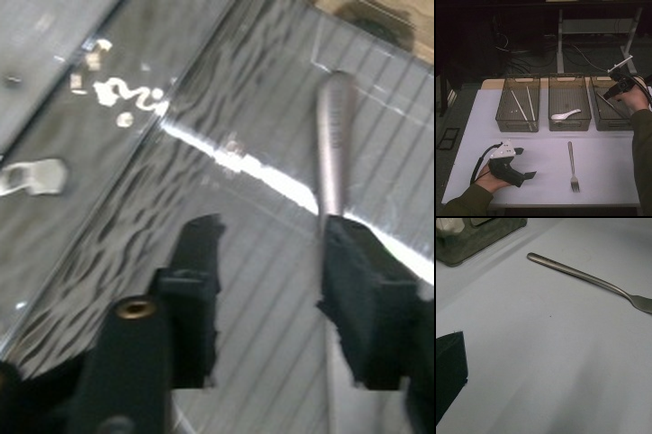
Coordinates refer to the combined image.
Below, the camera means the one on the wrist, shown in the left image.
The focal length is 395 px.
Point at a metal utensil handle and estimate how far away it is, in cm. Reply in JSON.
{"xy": [335, 136], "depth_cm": 18.5}
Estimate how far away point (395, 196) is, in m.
0.180
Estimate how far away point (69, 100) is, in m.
0.125
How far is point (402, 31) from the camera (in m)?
0.189
